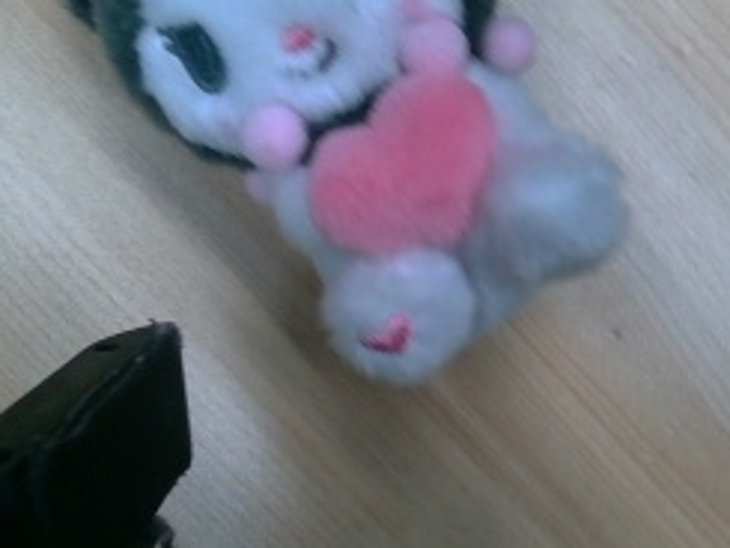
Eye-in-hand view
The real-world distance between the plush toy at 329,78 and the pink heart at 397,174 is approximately 2.0 cm.
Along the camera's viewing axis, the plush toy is 10.0 cm out.
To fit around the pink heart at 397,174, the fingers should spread 2.7 cm.
